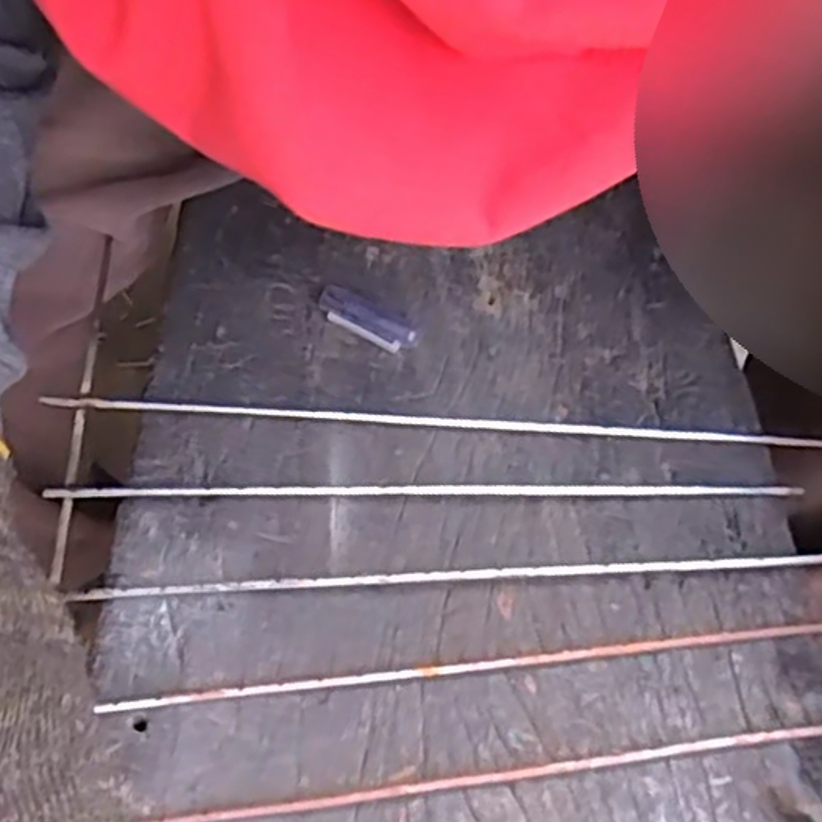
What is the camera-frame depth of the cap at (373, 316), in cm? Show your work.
Edge pixels: (319, 295), (416, 343)
True span across the view ≈ 4.5 cm
Span in the image = √((416 - 319)² + (343 - 295)²) = 108 px
Focal length ≈ 920 px
Depth = focal length · true span / span in the image = 920 · 4.5 / 108 = 38.3 cm
